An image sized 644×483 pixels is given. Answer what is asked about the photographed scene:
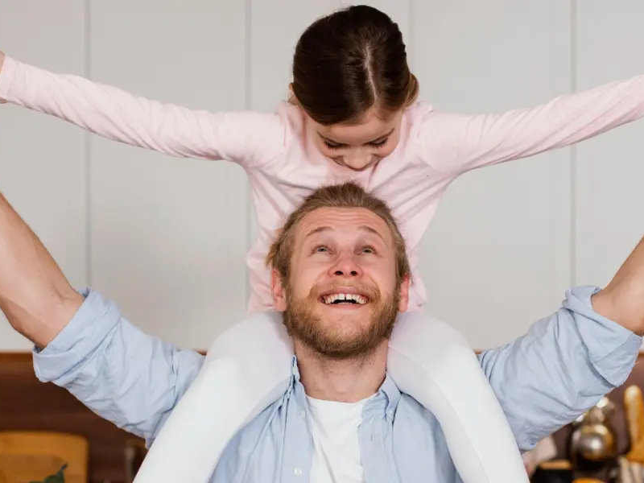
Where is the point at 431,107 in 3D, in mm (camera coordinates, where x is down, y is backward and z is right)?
(-246, -1761, 200)

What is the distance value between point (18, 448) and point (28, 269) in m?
1.73

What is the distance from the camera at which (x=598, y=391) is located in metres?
1.48

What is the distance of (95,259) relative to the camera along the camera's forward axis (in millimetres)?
2869

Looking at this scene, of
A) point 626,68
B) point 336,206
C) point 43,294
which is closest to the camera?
point 43,294

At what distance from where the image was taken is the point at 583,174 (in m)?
2.83

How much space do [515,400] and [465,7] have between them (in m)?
1.63

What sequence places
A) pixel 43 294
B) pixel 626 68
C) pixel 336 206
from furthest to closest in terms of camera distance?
pixel 626 68
pixel 336 206
pixel 43 294

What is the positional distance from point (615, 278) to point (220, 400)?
62cm

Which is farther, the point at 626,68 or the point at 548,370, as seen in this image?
the point at 626,68

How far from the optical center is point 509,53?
2.83m

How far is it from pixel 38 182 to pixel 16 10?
514 mm

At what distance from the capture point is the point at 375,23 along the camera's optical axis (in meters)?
1.53

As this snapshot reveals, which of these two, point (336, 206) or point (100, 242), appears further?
point (100, 242)

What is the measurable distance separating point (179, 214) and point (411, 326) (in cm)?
142

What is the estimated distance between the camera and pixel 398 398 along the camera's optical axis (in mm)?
1570

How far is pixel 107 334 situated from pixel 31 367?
1.64 metres

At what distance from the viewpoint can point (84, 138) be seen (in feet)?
9.38

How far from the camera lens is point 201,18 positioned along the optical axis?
2846 millimetres

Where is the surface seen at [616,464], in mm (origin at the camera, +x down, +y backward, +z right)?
(658, -2822, 870)

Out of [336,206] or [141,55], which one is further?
[141,55]

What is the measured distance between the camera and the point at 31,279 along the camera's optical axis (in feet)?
4.51

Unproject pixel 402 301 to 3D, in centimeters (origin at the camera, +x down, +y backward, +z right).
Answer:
(10, -166, 14)
